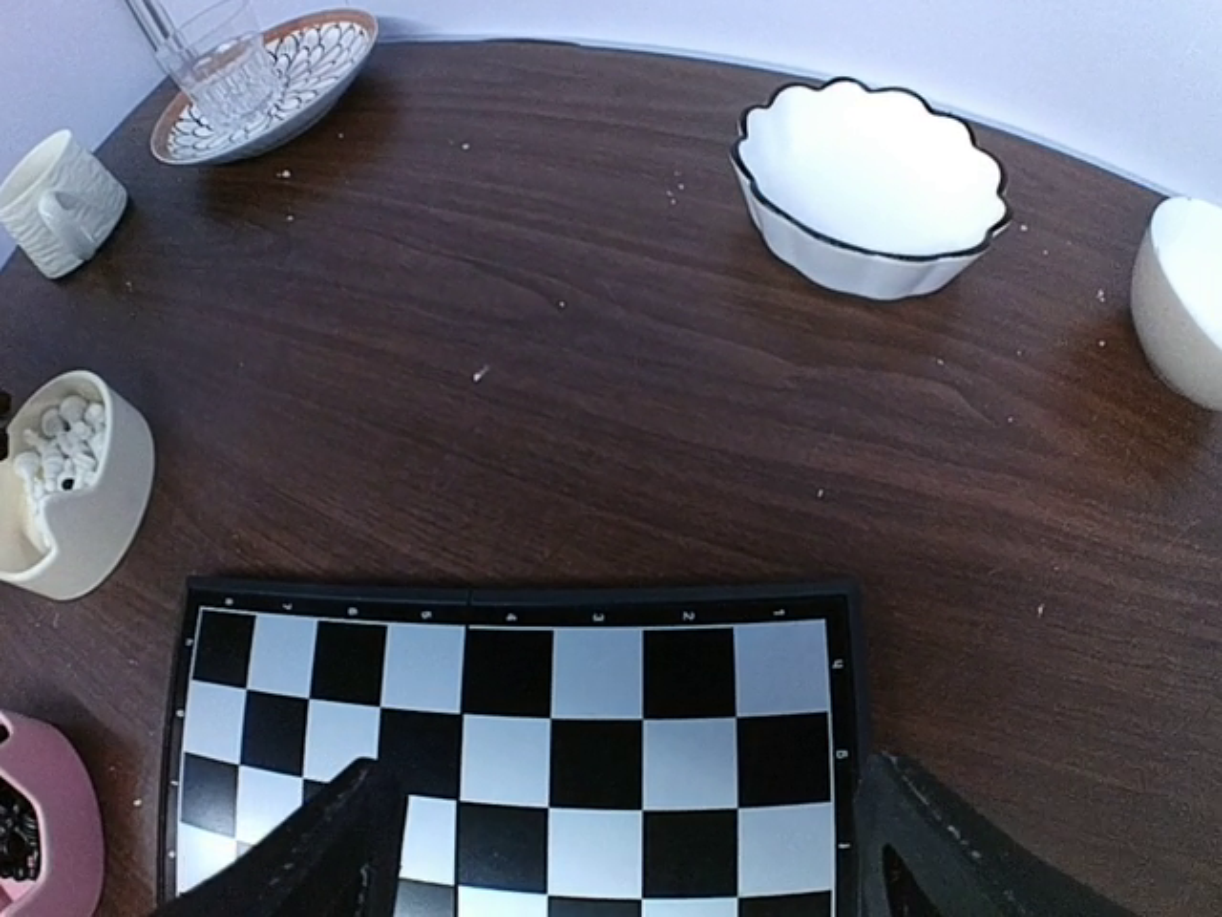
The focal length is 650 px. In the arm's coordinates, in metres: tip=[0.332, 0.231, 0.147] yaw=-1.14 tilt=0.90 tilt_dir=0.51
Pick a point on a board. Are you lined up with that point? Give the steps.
Board: at (604, 753)
Where the gripper would land if lowered straight down: (667, 784)
Gap right in the picture ≈ -0.021 m
Gap up in the picture ≈ 0.011 m
Picture right, in the arm's axes = (cos(yaw), sin(yaw)) = (cos(-1.14), sin(-1.14)) = (0.418, -0.909)
Picture up, in the arm's axes = (-sin(yaw), cos(yaw)) = (0.909, 0.418)
Move = gap right × picture right + gap up × picture up = -0.021 × (0.418, -0.909) + 0.011 × (0.909, 0.418) = (0.001, 0.024) m
Goal = tip + move = (0.332, 0.231) + (0.001, 0.024) = (0.333, 0.255) m
Distance to move = √(0.001² + 0.024²) = 0.024 m
Lined up (within 0.02 m)? 0.024 ≥ 0.02, so no
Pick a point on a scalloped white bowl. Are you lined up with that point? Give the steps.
Scalloped white bowl: at (871, 190)
Where the gripper would land if lowered straight down: (667, 784)
Gap right in the picture ≈ 0.123 m
Gap up in the picture ≈ 0.276 m
Picture right, in the arm's axes = (cos(yaw), sin(yaw)) = (cos(-1.14), sin(-1.14)) = (0.418, -0.909)
Picture up, in the arm's axes = (-sin(yaw), cos(yaw)) = (0.909, 0.418)
Move = gap right × picture right + gap up × picture up = 0.123 × (0.418, -0.909) + 0.276 × (0.909, 0.418) = (0.302, 0.004) m
Goal = tip + move = (0.332, 0.231) + (0.302, 0.004) = (0.634, 0.235) m
Distance to move = √(0.302² + 0.004²) = 0.302 m
Lined up (within 0.02 m)? 0.302 ≥ 0.02, so no
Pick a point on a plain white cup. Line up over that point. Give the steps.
Plain white cup: at (1169, 291)
Where the gripper would land if lowered straight down: (667, 784)
Gap right in the picture ≈ 0.238 m
Gap up in the picture ≈ 0.165 m
Picture right, in the arm's axes = (cos(yaw), sin(yaw)) = (cos(-1.14), sin(-1.14)) = (0.418, -0.909)
Picture up, in the arm's axes = (-sin(yaw), cos(yaw)) = (0.909, 0.418)
Move = gap right × picture right + gap up × picture up = 0.238 × (0.418, -0.909) + 0.165 × (0.909, 0.418) = (0.249, -0.147) m
Goal = tip + move = (0.332, 0.231) + (0.249, -0.147) = (0.581, 0.084) m
Distance to move = √(0.249² + (-0.147)²) = 0.289 m
Already lined up (within 0.02 m)? 0.289 ≥ 0.02, so no
